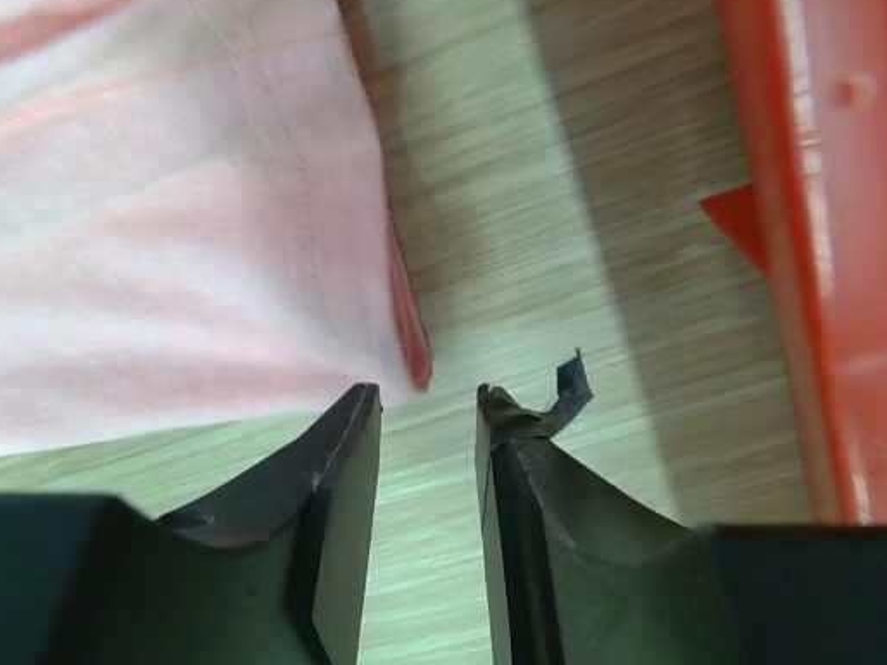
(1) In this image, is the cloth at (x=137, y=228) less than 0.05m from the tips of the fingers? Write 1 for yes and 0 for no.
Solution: 0
